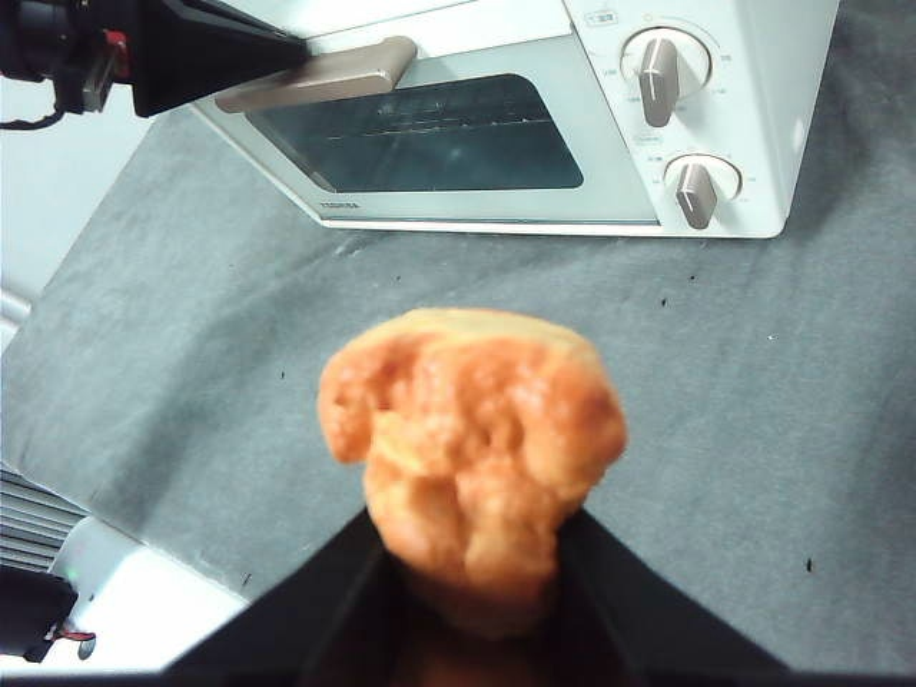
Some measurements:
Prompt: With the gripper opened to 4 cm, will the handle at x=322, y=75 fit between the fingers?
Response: yes

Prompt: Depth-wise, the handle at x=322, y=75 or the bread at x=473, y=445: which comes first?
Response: bread

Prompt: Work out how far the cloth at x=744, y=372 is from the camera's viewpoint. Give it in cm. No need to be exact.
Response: 35

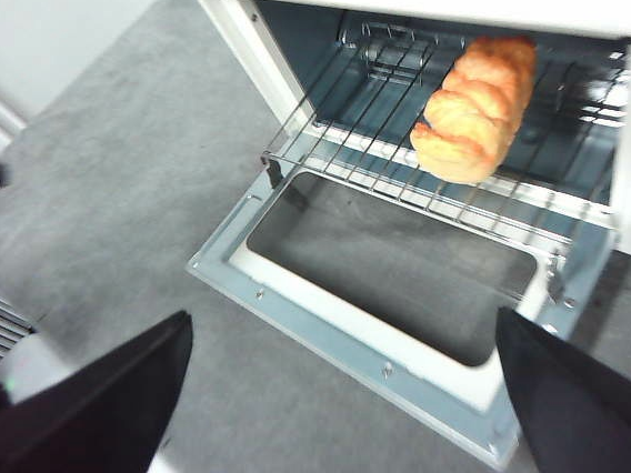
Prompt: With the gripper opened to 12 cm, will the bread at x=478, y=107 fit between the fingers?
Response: yes

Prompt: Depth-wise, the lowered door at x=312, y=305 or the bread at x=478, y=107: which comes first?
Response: bread

